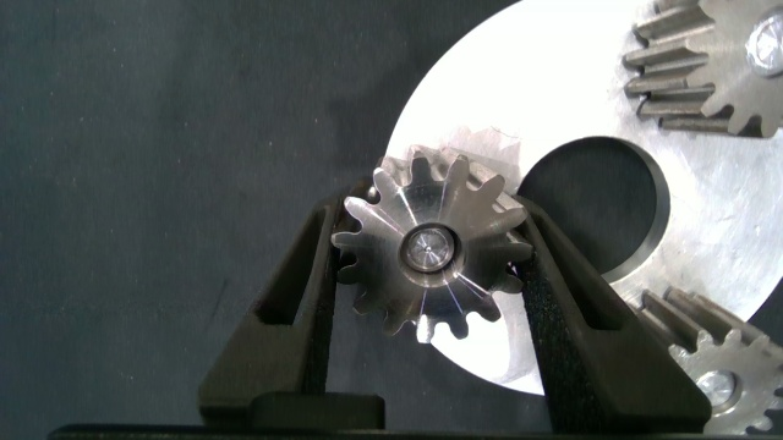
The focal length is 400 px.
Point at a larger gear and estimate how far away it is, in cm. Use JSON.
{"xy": [428, 262], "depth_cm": 10.1}
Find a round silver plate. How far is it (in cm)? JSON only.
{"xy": [722, 232], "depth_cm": 12.5}
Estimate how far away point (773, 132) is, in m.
0.09
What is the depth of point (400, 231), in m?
0.10
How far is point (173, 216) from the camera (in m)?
0.14
